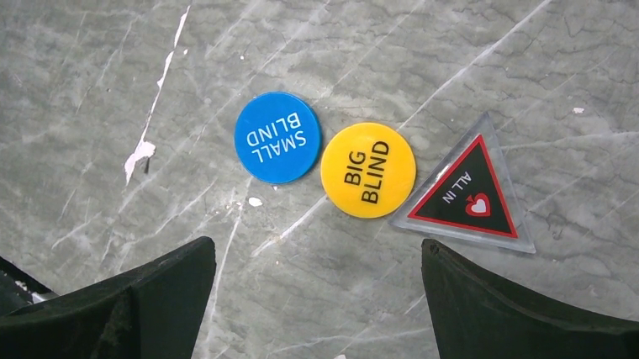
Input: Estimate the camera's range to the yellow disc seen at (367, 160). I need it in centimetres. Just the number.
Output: 19
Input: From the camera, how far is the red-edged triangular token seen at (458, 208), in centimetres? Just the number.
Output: 18
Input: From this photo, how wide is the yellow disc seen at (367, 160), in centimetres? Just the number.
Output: 5
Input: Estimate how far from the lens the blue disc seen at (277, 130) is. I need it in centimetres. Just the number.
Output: 20
